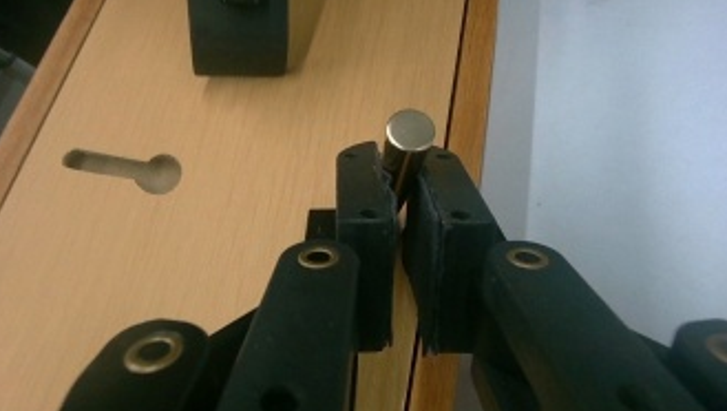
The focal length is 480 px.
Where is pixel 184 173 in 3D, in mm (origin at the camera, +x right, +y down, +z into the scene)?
(-42, -8, 113)

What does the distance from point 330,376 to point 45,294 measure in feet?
0.269

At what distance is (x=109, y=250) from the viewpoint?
105mm

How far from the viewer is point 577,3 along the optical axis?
0.151 m

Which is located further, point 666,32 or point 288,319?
point 666,32

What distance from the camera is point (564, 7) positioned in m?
0.153

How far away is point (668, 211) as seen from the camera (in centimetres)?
11.2

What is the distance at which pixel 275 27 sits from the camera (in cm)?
10.8

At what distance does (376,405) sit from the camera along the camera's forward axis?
0.093 metres

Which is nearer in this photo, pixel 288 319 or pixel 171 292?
pixel 288 319

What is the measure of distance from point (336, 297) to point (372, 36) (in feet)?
0.306

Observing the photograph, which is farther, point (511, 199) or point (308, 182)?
point (511, 199)

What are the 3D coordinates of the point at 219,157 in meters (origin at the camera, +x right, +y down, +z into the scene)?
(-0.035, -0.011, 0.115)

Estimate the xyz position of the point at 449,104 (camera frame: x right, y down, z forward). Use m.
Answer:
(0.022, -0.026, 0.125)

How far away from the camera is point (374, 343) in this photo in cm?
7.9

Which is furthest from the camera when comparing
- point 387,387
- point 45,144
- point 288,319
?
point 45,144

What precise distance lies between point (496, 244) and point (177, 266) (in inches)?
2.68

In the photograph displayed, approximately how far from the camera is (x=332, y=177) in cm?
11.4

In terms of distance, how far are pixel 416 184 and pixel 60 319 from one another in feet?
0.258

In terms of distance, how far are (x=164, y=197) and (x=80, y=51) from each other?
0.171 feet

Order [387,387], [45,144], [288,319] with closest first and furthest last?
[288,319]
[387,387]
[45,144]

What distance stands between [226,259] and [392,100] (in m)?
0.058

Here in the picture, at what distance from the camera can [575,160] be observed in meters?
0.129
